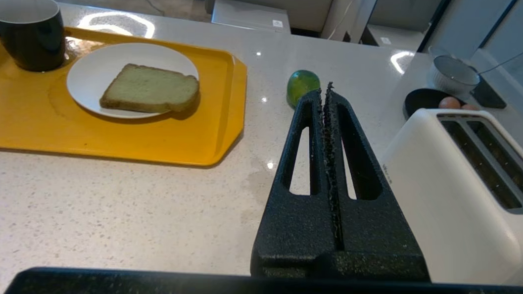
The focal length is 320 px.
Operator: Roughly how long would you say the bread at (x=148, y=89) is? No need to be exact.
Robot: Around 14 cm, longest side.
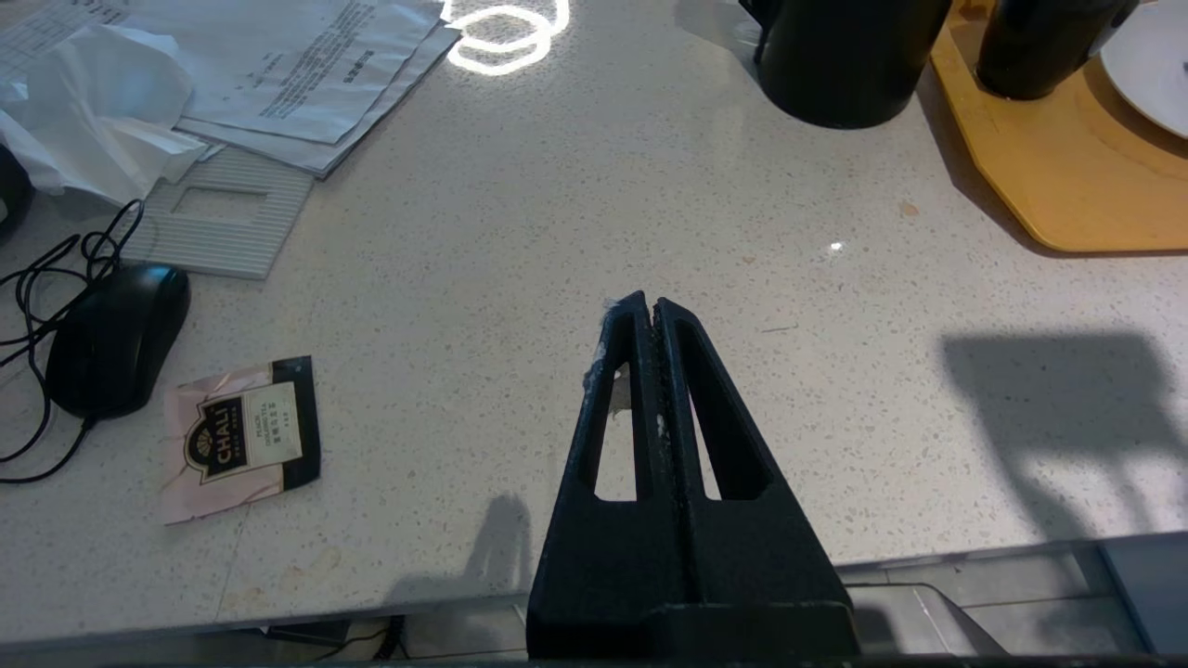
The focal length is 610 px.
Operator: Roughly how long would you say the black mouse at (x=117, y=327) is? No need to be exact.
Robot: Around 11 cm, longest side.
